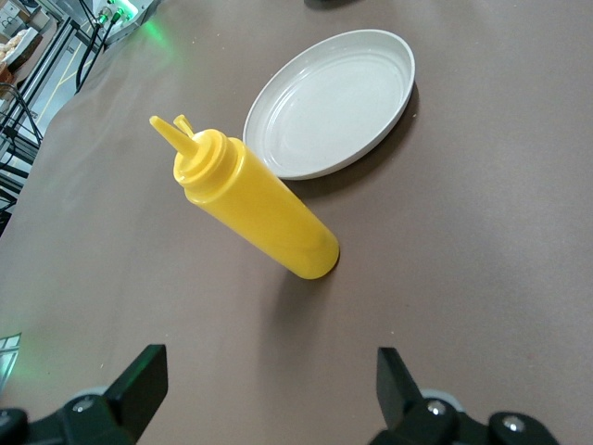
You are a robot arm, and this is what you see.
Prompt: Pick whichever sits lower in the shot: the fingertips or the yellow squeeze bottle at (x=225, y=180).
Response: the fingertips

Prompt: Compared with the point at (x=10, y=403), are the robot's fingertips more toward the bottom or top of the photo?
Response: top

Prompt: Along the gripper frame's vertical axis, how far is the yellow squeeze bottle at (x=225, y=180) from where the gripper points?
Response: 3.1 in up

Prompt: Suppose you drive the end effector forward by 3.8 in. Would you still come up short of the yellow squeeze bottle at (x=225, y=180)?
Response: no

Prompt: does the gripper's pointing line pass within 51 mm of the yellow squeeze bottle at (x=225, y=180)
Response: no

